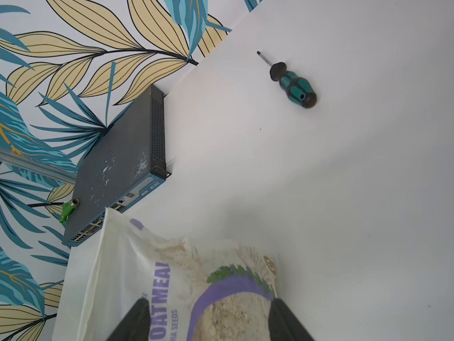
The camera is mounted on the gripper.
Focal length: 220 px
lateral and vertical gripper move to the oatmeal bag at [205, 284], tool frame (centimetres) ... left by 0.3 and down by 5.9
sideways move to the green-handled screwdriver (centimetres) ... right by 11.6
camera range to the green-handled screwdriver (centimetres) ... 30.1
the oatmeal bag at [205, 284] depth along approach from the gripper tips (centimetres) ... 6.3
